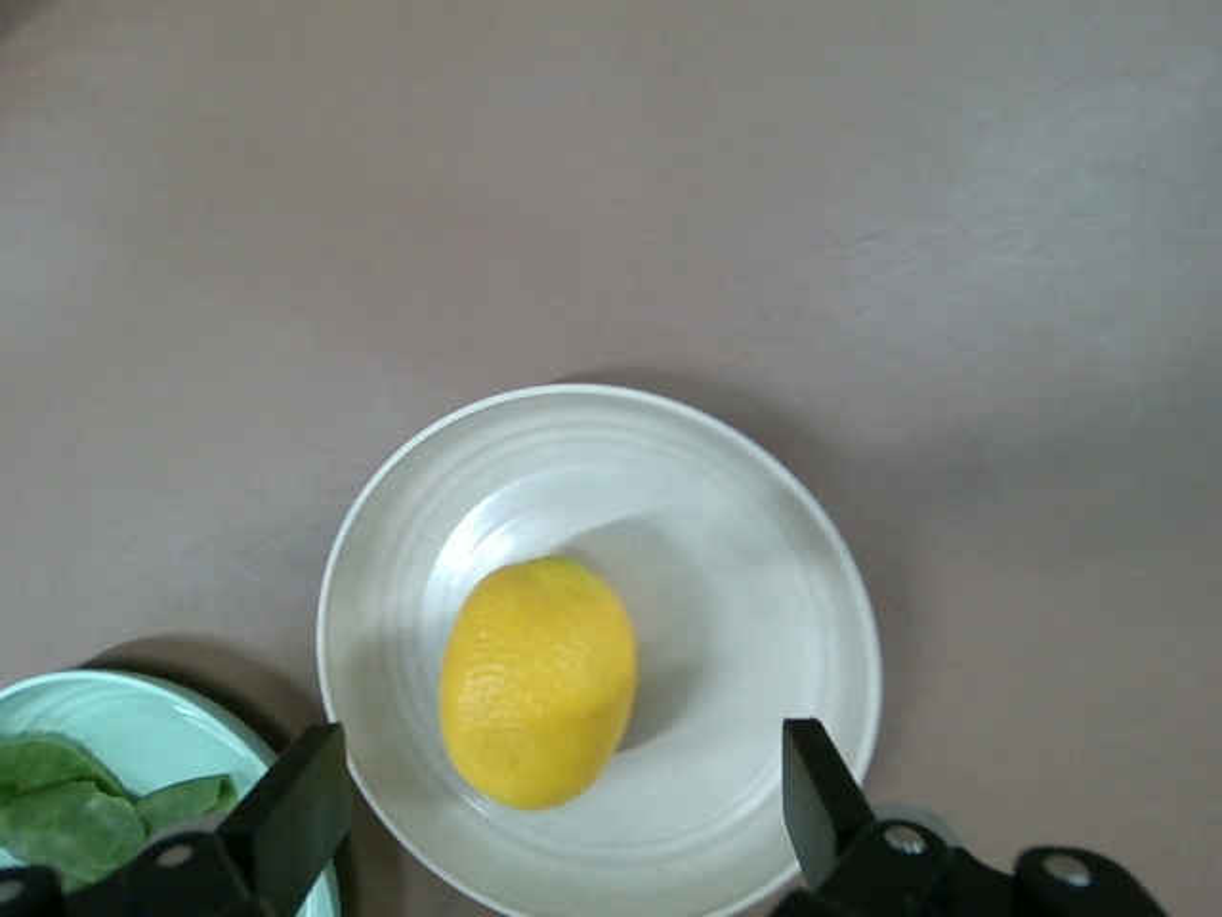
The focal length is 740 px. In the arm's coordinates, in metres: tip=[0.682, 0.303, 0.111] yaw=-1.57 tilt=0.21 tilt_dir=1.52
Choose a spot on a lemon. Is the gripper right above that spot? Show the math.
Lemon: at (541, 650)
Going straight down, the gripper lands at: (626, 629)
Error right in the picture: about -0.022 m
Error up in the picture: about -0.001 m
Picture right, in the arm's axes = (cos(yaw), sin(yaw)) = (cos(-1.57), sin(-1.57)) = (0.001, -1.000)
Picture up, in the arm's axes = (-sin(yaw), cos(yaw)) = (1.000, 0.001)
Move = error right * picture right + error up * picture up = -0.022 * (0.001, -1.000) + (-0.001) * (1.000, 0.001) = (-0.001, 0.022) m
New position = tip + move = (0.682, 0.303) + (-0.001, 0.022) = (0.681, 0.325) m
Distance to move = sqrt((-0.001)^2 + 0.022^2) = 0.022 m
Lined up (within 0.02 m)? 0.022 >= 0.02, so no
